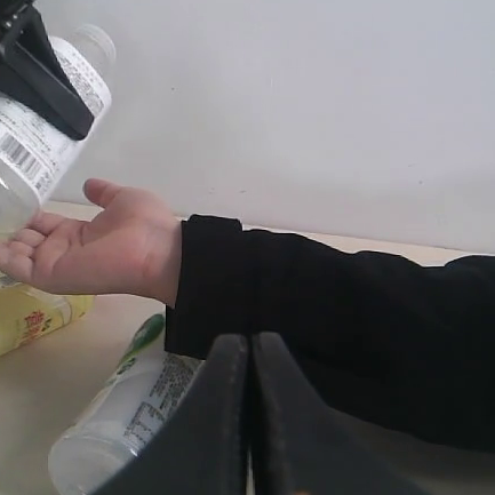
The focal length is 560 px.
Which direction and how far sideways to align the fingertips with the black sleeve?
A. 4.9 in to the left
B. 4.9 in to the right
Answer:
B. 4.9 in to the right
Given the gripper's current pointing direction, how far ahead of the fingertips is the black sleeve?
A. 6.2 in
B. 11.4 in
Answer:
A. 6.2 in
